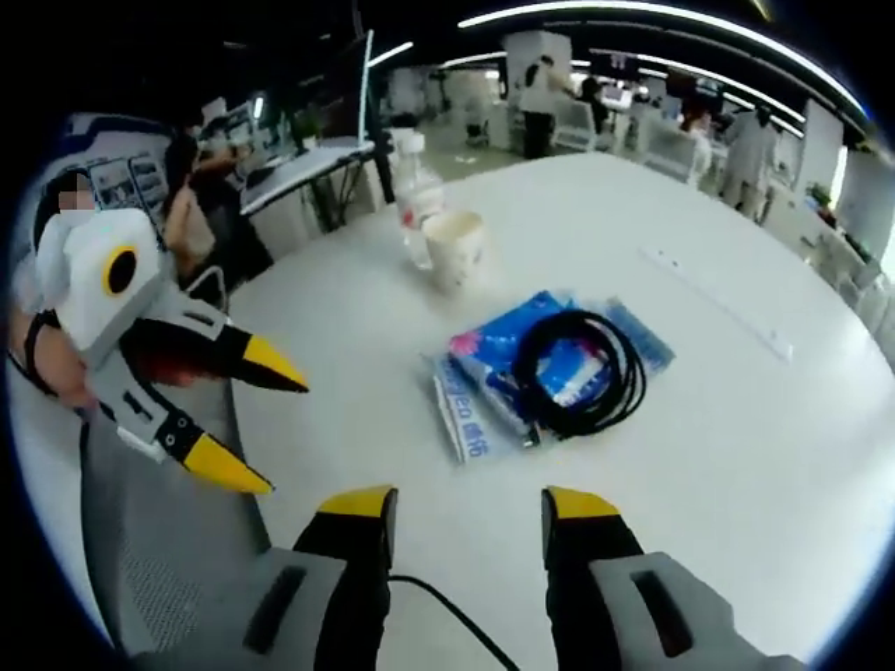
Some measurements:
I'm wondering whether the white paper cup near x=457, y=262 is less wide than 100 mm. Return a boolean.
true
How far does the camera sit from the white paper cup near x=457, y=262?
approximately 301 mm
